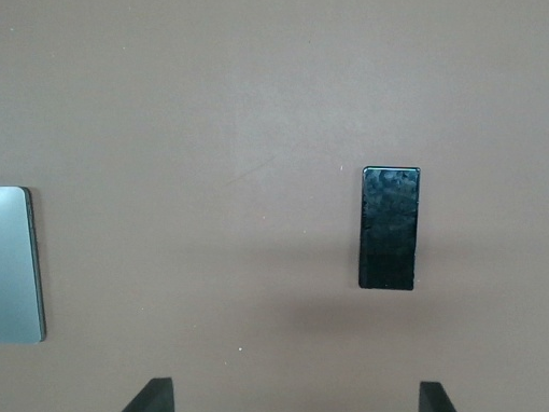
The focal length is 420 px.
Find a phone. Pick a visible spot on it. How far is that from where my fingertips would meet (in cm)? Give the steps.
Where the fingertips would meet: at (300, 390), depth ≈ 16.4 cm
Phone: at (391, 188), depth ≈ 52.2 cm
Ahead = object depth - fingertip depth = 52.2 - 16.4 = 35.8 cm
Right of the fingertips ≈ 9.0 cm
Down from the fingertips ≈ -12.3 cm
Total distance = √(ahead² + right² + down²) = √(35.8² + 9.0² + (-12.3)²) = 38.9 cm
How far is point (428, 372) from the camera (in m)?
0.565
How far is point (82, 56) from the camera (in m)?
0.514
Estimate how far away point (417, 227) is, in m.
0.536
